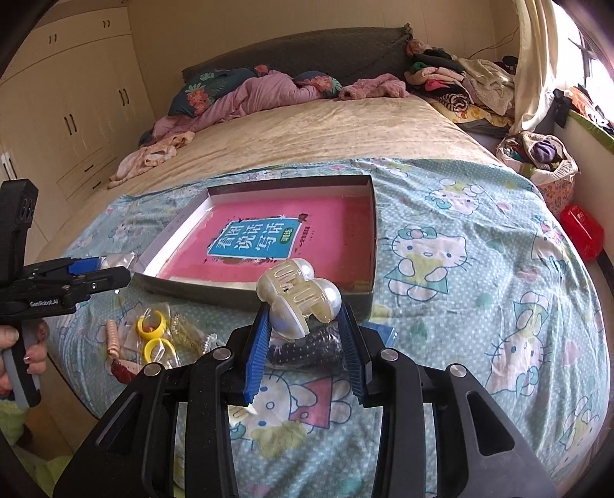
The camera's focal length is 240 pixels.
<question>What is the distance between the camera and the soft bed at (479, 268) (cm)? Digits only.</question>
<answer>21.5</answer>
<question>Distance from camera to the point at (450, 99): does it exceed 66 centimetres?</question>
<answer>Yes</answer>
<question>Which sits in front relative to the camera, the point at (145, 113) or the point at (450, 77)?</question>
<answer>point at (450, 77)</answer>
